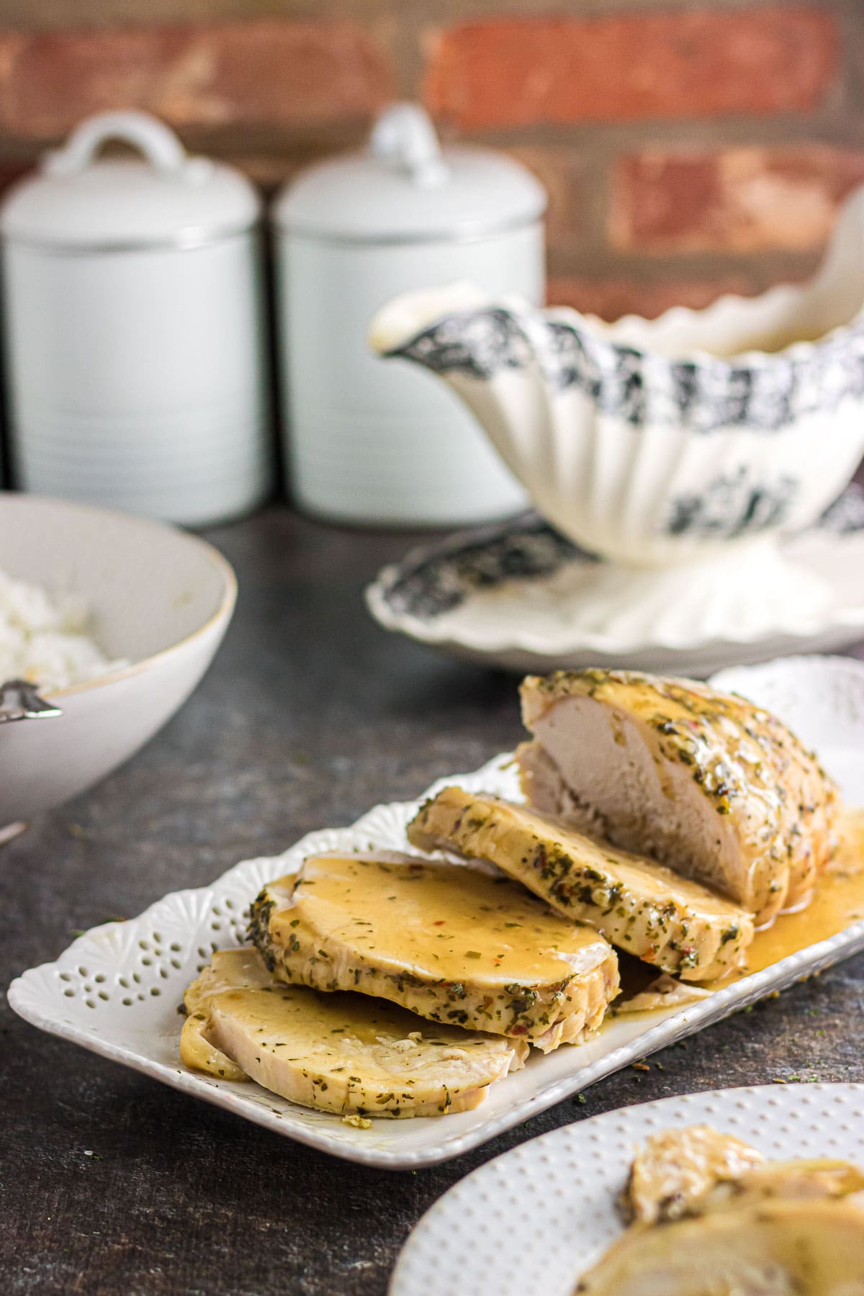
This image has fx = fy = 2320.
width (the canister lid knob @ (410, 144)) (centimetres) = 2.6
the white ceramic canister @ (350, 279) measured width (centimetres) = 10.9
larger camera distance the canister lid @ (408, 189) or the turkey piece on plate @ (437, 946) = canister lid
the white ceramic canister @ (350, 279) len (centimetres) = 17.6
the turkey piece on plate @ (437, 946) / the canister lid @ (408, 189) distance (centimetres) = 43.1
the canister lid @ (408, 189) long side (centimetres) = 10.9
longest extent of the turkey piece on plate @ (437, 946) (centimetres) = 10.0
